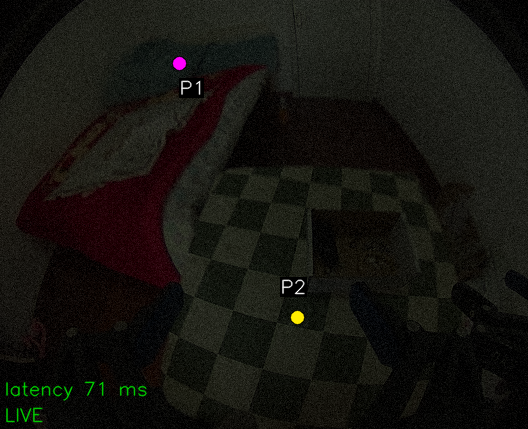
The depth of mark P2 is 29.9 cm.
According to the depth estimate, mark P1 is 124.5 cm from the camera.
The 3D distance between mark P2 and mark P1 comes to 199.0 cm.
